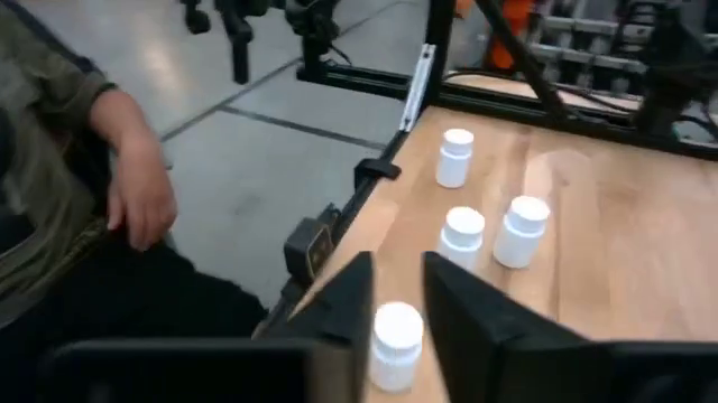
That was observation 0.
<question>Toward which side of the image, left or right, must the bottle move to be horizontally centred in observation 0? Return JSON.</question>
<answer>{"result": "left"}</answer>
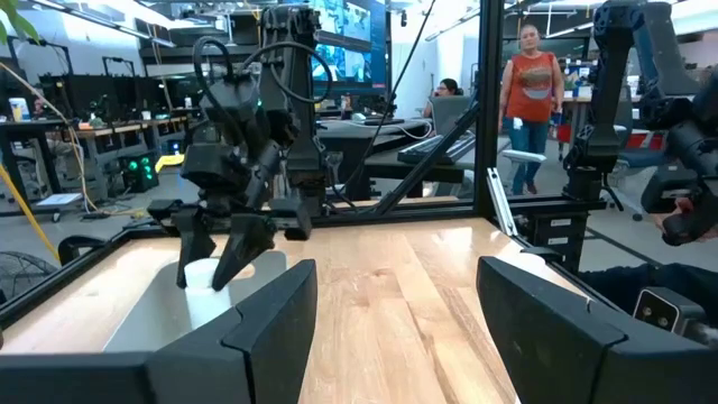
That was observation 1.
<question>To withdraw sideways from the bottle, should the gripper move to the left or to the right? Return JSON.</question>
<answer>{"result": "right"}</answer>
